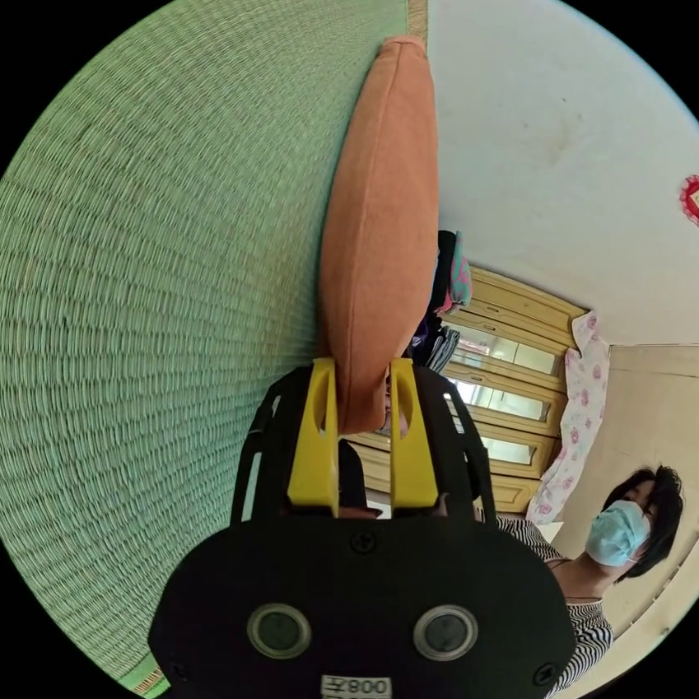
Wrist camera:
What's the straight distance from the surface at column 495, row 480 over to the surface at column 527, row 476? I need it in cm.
32.5 centimetres
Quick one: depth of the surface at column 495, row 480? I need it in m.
1.520 metres
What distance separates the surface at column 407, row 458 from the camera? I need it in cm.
7.0 centimetres
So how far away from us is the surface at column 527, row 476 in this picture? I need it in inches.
57.1 inches
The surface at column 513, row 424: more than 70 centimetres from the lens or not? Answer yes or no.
Yes
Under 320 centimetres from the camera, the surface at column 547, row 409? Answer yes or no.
Yes
